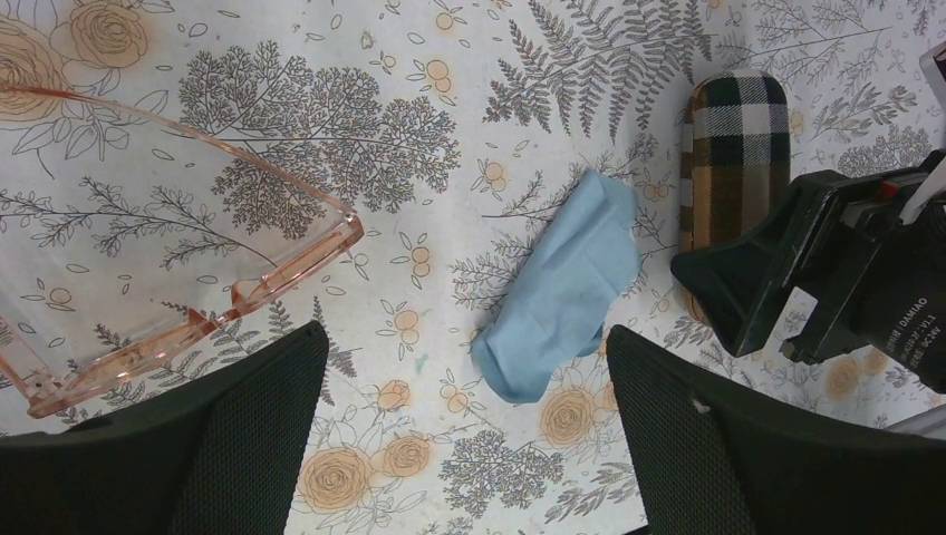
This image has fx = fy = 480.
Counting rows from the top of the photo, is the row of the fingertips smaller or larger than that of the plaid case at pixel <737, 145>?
The row number is larger for the fingertips.
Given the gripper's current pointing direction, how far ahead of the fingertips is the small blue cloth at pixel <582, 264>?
107 millimetres.
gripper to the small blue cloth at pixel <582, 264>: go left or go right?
The answer is right.
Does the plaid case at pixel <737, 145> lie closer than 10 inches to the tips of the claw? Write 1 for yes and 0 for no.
1
